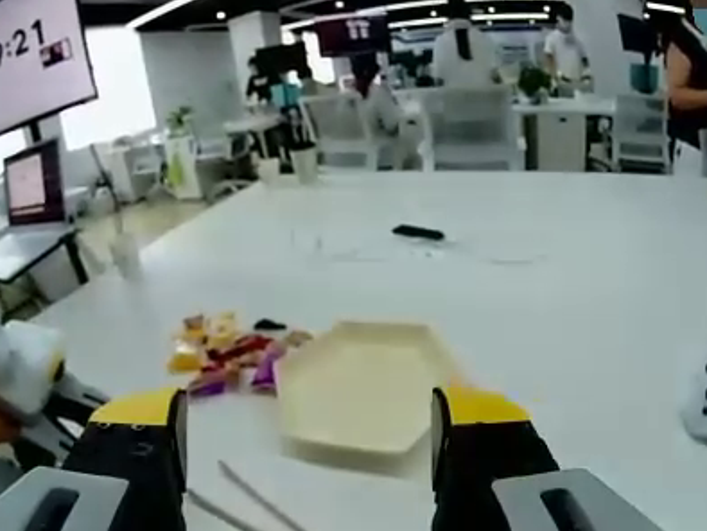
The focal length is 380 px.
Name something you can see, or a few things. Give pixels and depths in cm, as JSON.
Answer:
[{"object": "snacks", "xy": [232, 354], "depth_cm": 49.7}, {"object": "container", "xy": [357, 390], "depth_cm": 42.6}]

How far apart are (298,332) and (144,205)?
4.437m

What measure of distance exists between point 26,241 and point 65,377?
0.793 meters

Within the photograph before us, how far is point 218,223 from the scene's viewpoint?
3.332 ft

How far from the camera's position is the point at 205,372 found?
46.3 centimetres

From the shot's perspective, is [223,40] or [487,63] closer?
[487,63]

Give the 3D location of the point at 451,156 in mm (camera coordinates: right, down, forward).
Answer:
(497, -527, 1803)

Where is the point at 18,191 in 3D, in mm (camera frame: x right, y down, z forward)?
(-960, -182, 767)

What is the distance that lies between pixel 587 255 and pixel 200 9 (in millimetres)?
6162

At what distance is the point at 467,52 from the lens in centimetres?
202.8

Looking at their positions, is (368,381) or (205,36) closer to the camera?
(368,381)

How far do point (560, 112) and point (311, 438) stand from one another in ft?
9.342

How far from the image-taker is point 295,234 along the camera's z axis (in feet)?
2.877

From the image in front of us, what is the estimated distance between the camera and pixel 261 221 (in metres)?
0.985

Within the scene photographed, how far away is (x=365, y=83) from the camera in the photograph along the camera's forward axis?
214.6 centimetres

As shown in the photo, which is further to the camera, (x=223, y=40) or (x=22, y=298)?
(x=223, y=40)

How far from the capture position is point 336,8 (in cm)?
501.0

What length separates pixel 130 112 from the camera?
4414mm
